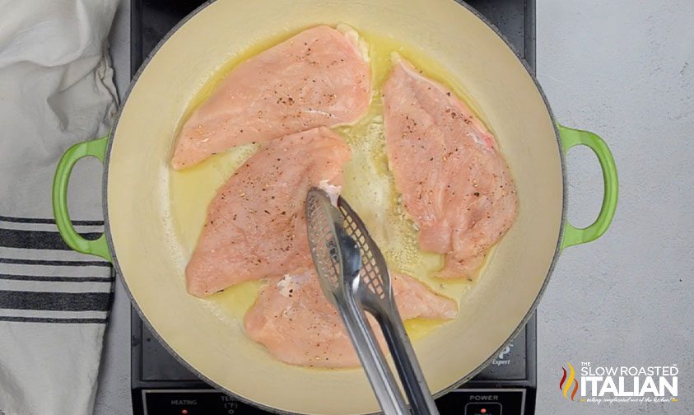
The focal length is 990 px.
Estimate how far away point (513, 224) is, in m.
0.74
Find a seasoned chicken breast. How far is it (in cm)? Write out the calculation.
Position in the image: (445, 170)
Edges: (401, 59), (482, 262)
Span in pixels = sqrt((482 - 401)**2 + (262 - 59)**2) = 219 px
Actual span ~ 16.2 cm
Distance = focal length * actual span / span in pixels = 990 * 16.2 / 219 = 73.2 cm
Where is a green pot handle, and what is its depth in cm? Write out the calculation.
Position in the image: (62, 198)
Edges: (76, 144), (77, 251)
Span in pixels = sqrt((77 - 76)**2 + (251 - 144)**2) = 107 px
Actual span ~ 7.4 cm
Distance = focal length * actual span / span in pixels = 990 * 7.4 / 107 = 68.5 cm
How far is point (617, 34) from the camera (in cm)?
77.1
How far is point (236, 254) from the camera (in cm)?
73.4
